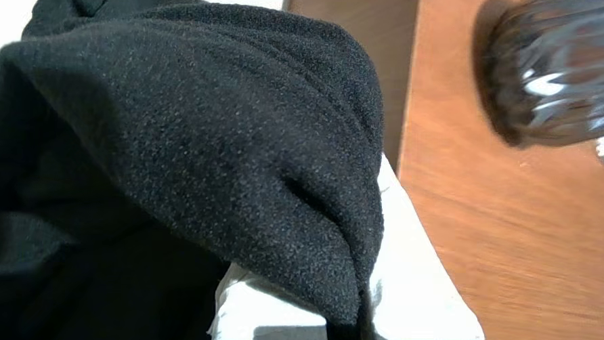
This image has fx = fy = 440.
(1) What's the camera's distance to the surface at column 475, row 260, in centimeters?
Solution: 24.5 cm.
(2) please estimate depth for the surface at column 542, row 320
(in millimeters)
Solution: 295 mm.
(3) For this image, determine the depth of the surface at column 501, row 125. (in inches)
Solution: 10.6 in.
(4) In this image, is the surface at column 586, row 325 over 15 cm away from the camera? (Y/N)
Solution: Y.
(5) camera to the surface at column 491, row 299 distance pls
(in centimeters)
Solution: 25.5 cm.
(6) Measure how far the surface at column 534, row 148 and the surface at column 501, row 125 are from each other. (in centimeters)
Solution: 4.6 cm.
